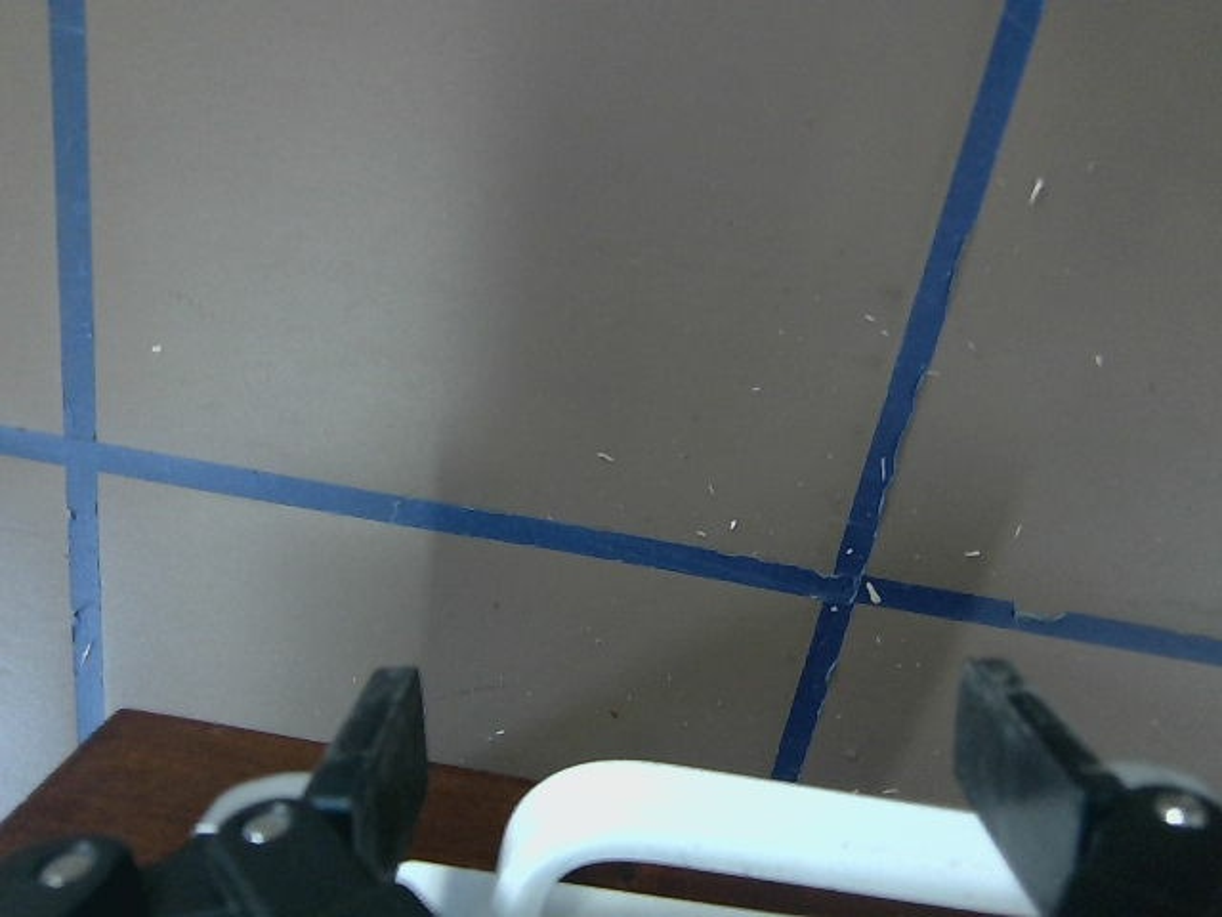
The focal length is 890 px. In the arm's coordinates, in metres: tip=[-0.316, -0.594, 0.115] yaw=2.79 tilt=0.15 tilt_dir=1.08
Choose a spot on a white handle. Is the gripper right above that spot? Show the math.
White handle: at (604, 810)
Where the gripper would land: (679, 454)
Gap right in the picture ≈ -0.016 m
Gap up in the picture ≈ -0.030 m
Picture right, in the arm's axes = (cos(yaw), sin(yaw)) = (cos(2.79), sin(2.79)) = (-0.939, 0.344)
Picture up, in the arm's axes = (-sin(yaw), cos(yaw)) = (-0.344, -0.939)
Move = gap right * picture right + gap up * picture up = -0.016 * (-0.939, 0.344) + (-0.030) * (-0.344, -0.939) = (0.025, 0.023) m
New position = tip + move = (-0.316, -0.594) + (0.025, 0.023) = (-0.291, -0.571) m
Length of the move = sqrt(0.025^2 + 0.023^2) = 0.034 m
Lined up (within 0.02 m)? 0.034 >= 0.02, so no
